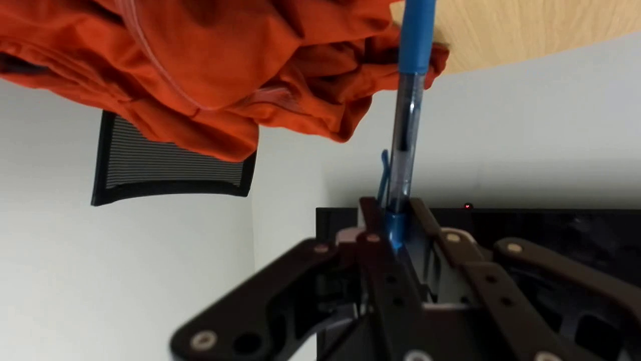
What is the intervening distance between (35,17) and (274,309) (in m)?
0.31

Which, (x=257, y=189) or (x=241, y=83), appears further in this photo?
(x=257, y=189)

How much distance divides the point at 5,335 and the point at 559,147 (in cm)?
176.4

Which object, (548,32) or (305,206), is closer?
(548,32)

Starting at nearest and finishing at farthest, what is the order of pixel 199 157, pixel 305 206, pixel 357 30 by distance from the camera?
pixel 357 30 → pixel 199 157 → pixel 305 206

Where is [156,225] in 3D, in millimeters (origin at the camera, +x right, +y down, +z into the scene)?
(-636, 167, 1399)

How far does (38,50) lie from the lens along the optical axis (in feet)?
1.11

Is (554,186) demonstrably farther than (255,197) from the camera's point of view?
No

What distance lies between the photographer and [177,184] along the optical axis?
95.9 cm

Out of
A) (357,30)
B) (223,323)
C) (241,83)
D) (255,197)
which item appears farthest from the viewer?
(255,197)

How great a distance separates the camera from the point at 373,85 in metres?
0.45

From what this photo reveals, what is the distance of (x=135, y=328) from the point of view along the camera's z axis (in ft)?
4.61

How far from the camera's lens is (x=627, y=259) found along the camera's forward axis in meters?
1.02

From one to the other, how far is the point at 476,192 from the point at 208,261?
1.13m

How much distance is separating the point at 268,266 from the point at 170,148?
900 mm

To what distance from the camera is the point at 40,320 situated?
3.829 ft

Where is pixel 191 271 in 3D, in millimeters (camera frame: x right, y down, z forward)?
(-557, 376, 1547)

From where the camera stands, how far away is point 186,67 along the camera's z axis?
26.6 centimetres

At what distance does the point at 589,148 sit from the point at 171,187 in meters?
1.18

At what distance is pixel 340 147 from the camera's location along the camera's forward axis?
1443mm

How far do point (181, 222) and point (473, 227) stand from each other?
43.32 inches

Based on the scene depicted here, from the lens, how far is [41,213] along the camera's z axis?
1118 millimetres

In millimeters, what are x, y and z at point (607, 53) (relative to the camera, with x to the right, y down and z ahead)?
(780, -351, 1012)
